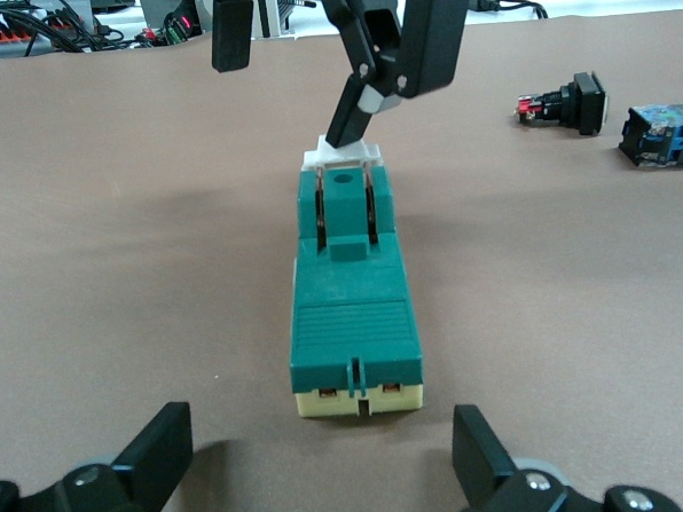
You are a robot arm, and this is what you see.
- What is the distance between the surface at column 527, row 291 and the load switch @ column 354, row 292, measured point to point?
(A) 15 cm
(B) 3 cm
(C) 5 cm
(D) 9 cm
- D
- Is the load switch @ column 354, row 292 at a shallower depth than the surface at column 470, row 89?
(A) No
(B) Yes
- B
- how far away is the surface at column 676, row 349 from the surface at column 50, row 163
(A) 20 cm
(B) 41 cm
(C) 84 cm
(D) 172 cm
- B
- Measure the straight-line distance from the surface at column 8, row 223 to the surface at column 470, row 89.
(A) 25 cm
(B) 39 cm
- B
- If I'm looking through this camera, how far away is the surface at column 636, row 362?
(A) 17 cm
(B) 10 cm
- A
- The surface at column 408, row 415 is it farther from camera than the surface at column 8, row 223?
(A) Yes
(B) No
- B
